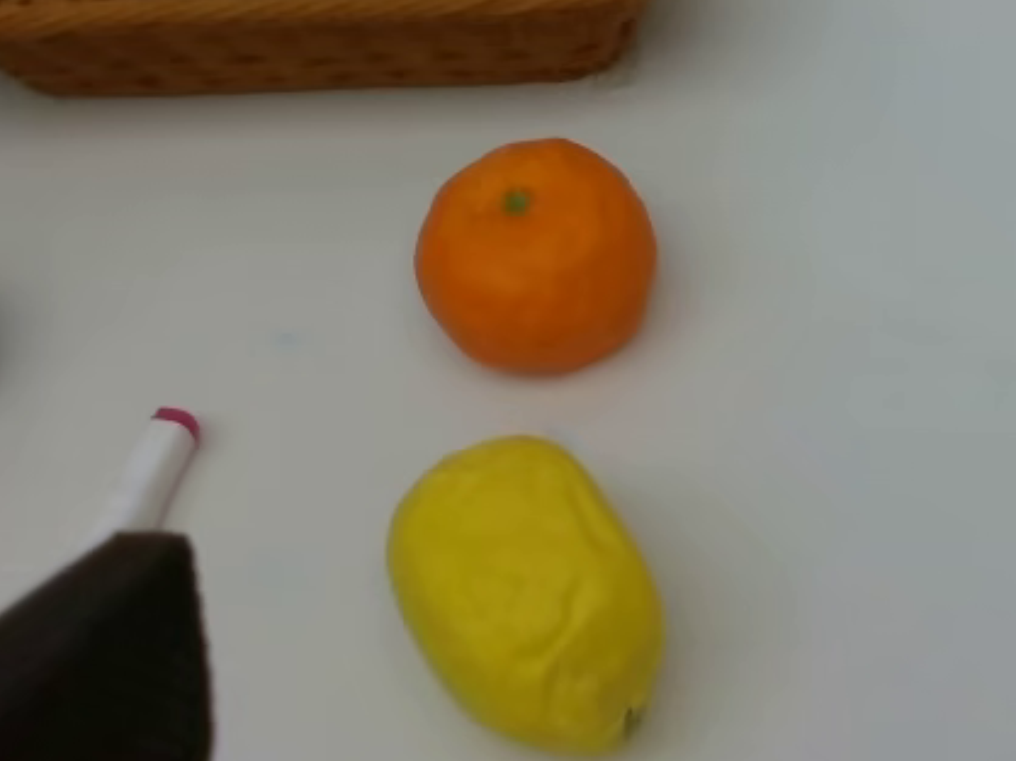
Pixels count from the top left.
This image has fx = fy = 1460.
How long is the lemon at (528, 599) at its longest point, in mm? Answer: Roughly 81 millimetres.
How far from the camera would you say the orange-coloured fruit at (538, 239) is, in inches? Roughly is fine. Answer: Roughly 16 inches.
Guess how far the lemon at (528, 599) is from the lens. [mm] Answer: Roughly 345 millimetres.
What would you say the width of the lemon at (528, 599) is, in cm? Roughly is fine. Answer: Roughly 6 centimetres.
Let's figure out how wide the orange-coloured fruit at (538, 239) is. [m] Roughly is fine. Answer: Roughly 0.07 metres.
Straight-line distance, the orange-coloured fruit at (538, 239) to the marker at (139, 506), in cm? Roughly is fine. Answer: Roughly 14 centimetres.
